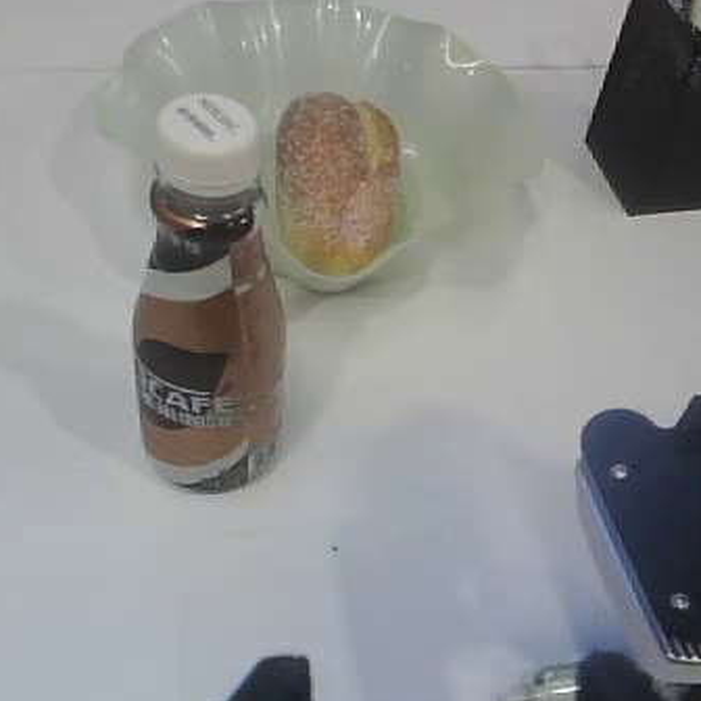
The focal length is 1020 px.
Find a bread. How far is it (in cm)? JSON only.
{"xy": [332, 180], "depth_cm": 48.3}
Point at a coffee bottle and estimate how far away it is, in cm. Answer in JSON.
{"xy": [207, 347], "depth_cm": 36.5}
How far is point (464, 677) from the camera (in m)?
0.400
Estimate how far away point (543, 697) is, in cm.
39.8
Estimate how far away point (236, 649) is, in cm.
39.3
